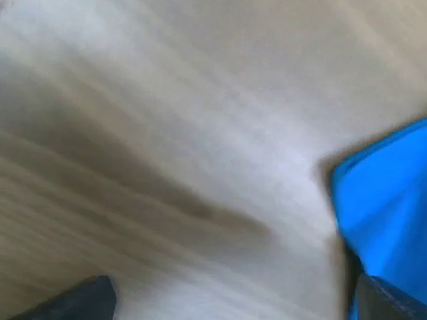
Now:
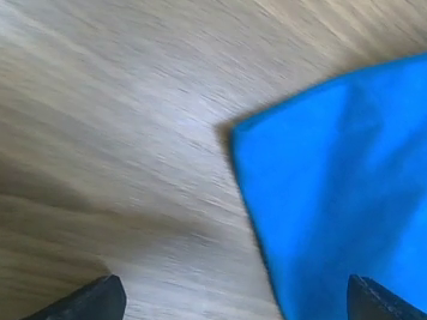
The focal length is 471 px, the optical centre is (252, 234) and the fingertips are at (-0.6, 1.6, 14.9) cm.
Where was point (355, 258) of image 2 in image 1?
out of view
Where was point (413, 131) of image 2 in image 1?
out of view
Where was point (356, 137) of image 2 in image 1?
out of view
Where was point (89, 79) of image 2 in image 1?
[214, 93]
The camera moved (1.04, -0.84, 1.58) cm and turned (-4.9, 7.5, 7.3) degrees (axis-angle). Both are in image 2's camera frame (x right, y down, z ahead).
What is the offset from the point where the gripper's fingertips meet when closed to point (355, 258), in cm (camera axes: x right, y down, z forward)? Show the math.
Match in image 1: out of view, so can't triangulate
Depth ≈ 18.7 cm
Right of the camera = (x − centre x) × depth / focal length = (355 − 252) × 18.7 / 471 = 4.1 cm
Down from the camera = (y − centre y) × depth / focal length = (258 − 234) × 18.7 / 471 = 1.0 cm
Offset = (right, down, depth) − fingertips = (4.1, 1.0, 18.7) − (-0.6, 1.6, 14.9) = (4.7, -0.6, 3.8) cm
Between the fingers? no
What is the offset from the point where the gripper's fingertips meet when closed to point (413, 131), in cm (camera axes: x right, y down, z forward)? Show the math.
Match in image 1: out of view, so can't triangulate
Depth ≈ 18.1 cm
Right of the camera = (x − centre x) × depth / focal length = (413 − 252) × 18.1 / 471 = 6.2 cm
Down from the camera = (y − centre y) × depth / focal length = (131 − 234) × 18.1 / 471 = -4.0 cm
Offset = (right, down, depth) − fingertips = (6.2, -4.0, 18.1) − (-0.6, 1.6, 14.9) = (6.8, -5.6, 3.2) cm
Between the fingers? no
